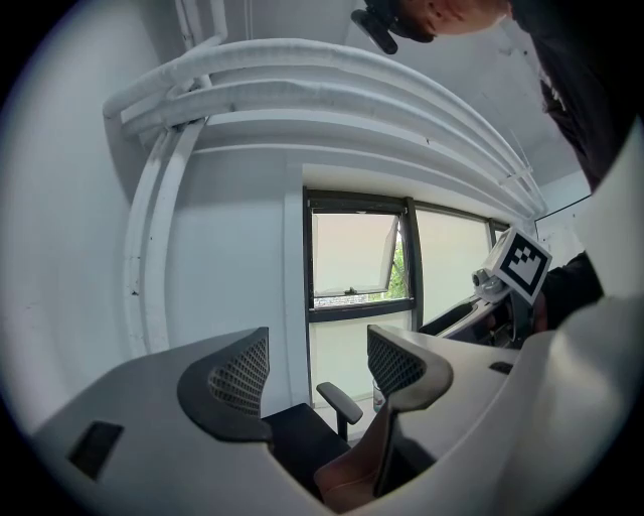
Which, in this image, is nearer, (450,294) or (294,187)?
(294,187)

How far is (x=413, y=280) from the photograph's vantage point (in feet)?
3.747

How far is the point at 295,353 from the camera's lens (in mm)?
685

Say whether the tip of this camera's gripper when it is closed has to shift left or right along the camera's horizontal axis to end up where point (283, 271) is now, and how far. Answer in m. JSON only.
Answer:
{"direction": "left", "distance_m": 0.197}

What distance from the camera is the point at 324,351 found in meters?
1.057

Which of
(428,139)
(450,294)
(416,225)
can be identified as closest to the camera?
(428,139)

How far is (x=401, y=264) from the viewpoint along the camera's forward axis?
1259 millimetres

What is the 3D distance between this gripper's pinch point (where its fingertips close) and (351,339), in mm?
1165

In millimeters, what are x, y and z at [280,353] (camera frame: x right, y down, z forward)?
(-213, 485, 679)

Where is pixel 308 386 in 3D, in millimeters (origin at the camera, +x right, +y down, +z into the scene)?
(-75, 701, 676)

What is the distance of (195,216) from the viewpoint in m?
0.673

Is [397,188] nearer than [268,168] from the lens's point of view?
No

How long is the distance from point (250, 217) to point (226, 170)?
13.62 inches

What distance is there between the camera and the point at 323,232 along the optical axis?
1226 millimetres

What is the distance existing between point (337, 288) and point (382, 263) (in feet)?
1.616

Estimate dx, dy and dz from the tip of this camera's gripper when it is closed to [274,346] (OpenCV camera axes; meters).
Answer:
(-0.249, 0.392, 0.569)

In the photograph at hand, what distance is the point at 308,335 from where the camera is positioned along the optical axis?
95.0 cm

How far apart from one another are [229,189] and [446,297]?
2.025 m

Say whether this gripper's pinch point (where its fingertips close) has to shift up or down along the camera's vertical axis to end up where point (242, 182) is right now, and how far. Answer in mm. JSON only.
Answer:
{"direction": "up", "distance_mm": 463}

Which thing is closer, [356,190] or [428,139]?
[428,139]

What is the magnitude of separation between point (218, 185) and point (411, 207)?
1428 mm

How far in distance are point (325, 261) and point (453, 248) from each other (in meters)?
1.403

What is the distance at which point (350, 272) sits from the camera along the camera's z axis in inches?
52.75

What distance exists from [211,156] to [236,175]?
26.2 centimetres

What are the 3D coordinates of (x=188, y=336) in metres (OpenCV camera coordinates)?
(-0.711, 0.420, 0.599)

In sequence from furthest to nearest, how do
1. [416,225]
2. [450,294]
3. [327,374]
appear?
1. [450,294]
2. [416,225]
3. [327,374]

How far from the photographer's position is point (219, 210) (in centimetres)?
69.9
